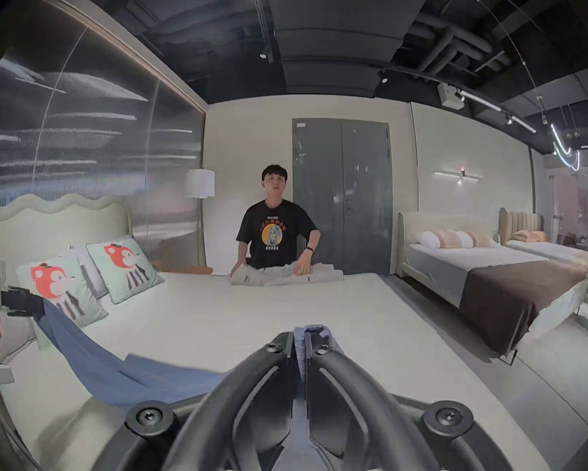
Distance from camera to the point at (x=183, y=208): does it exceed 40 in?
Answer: Yes.
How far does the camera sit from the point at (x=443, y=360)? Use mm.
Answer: About 418 mm.
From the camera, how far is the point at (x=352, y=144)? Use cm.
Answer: About 270.3 cm.
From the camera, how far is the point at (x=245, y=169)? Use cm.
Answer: About 282.9 cm.
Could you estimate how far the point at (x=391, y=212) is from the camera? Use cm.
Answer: About 276.9 cm.
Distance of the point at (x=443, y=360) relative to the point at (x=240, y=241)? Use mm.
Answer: About 1476 mm.
